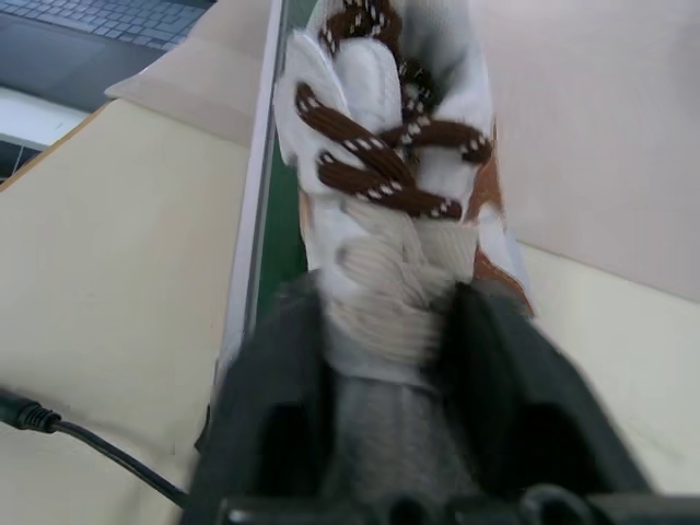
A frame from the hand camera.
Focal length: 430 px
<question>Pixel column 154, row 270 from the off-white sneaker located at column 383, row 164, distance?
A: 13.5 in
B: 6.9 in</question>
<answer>B: 6.9 in</answer>
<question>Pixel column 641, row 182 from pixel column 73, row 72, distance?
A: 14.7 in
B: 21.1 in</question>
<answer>B: 21.1 in</answer>
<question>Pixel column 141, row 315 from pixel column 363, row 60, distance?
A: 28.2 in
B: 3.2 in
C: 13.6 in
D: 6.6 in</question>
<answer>D: 6.6 in</answer>
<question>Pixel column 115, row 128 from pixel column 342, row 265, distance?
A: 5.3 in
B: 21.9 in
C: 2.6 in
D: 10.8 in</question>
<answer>D: 10.8 in</answer>
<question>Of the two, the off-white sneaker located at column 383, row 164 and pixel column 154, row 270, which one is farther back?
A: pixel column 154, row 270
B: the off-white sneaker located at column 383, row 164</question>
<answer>A: pixel column 154, row 270</answer>
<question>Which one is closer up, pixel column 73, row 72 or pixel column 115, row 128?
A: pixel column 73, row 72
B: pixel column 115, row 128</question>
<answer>B: pixel column 115, row 128</answer>
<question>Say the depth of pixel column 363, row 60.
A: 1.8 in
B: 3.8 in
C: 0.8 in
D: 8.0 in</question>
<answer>B: 3.8 in</answer>
